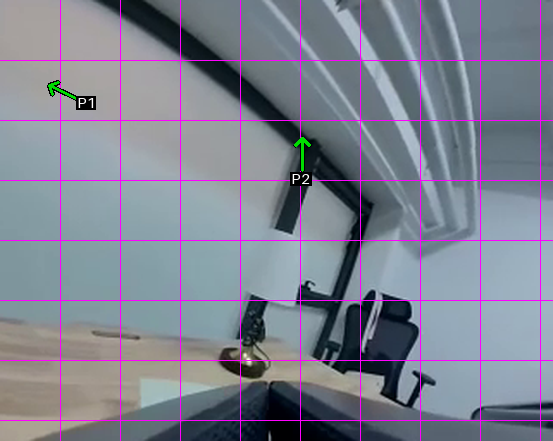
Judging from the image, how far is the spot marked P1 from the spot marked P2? 46.5 inches.
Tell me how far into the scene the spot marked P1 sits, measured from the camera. 25.5 inches.
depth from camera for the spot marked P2 57.0 inches.
